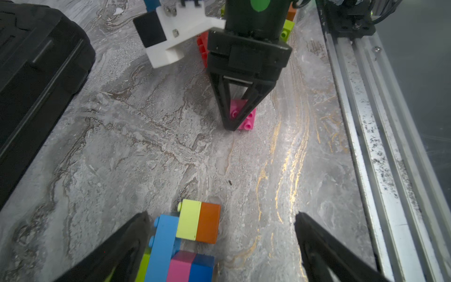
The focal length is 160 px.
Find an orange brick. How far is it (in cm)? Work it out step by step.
Position in the image: (210, 209)
Edges: (198, 221), (218, 224)
Size in the image = sqrt((218 - 198)**2 + (224 - 221)**2) = 20 px
Real size ~ 1.9 cm
Distance from the camera = focal length * real size / size in the image = 160 * 1.9 / 20 = 15.2 cm
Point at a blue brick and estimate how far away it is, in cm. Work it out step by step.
Position in the image: (201, 272)
Edges: (191, 267), (212, 270)
Size in the image = sqrt((212 - 191)**2 + (270 - 267)**2) = 21 px
Real size ~ 1.9 cm
Distance from the camera = focal length * real size / size in the image = 160 * 1.9 / 21 = 14.5 cm
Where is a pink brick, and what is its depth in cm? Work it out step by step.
Position in the image: (182, 260)
Edges: (170, 264), (190, 269)
Size in the image = sqrt((190 - 170)**2 + (269 - 264)**2) = 21 px
Real size ~ 1.8 cm
Distance from the camera = focal length * real size / size in the image = 160 * 1.8 / 21 = 13.7 cm
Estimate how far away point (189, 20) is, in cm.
15.1
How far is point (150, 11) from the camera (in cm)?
15.5
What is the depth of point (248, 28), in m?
0.131
